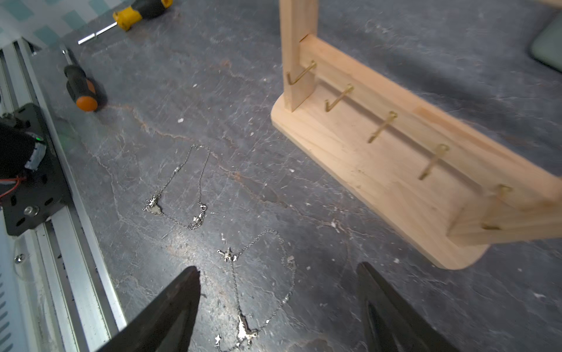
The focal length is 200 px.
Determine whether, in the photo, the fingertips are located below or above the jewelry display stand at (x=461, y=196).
Below.
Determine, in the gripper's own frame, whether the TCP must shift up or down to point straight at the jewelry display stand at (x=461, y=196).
Down.
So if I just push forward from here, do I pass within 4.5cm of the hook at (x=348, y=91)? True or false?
False.
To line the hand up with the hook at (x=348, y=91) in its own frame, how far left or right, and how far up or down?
Right 6.1cm, then up 6.9cm.
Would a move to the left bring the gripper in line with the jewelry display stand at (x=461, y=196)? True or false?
False.
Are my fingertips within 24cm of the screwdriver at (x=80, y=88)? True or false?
False.
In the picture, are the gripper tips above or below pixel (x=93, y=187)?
Below.
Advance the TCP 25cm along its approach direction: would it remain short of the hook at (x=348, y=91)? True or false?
False.
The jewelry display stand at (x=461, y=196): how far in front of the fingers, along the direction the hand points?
Roughly 10.7cm.
